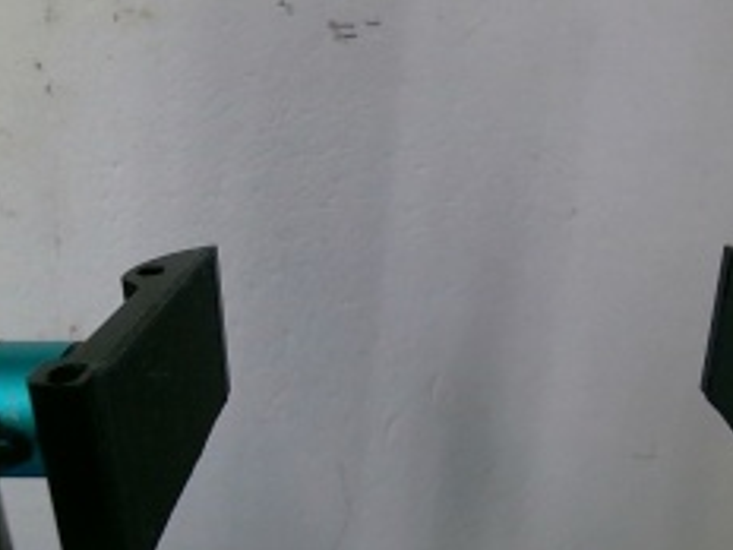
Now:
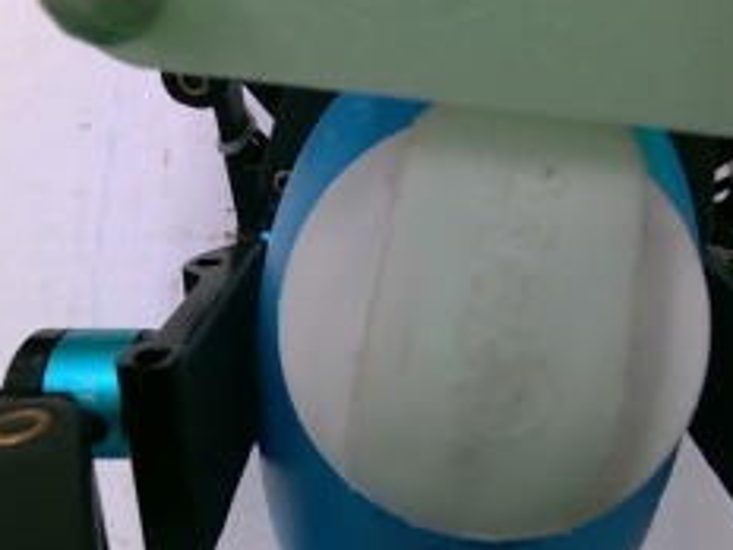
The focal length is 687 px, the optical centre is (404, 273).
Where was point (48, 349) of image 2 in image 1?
on the gripper
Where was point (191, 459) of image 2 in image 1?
on the gripper
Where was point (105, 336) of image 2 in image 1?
on the gripper
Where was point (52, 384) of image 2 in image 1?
on the gripper
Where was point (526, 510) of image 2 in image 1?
out of view
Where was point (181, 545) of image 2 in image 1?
on the gripper
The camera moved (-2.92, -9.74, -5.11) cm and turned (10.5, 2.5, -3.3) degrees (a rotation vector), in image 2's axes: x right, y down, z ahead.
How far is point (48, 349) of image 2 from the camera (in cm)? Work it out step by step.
Same point in image 1: it moves with the camera, so can't triangulate
Depth by eye ≈ 8.3 cm
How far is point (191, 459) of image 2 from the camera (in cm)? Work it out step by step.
Same point in image 1: it moves with the camera, so can't triangulate
Depth by eye ≈ 7.9 cm
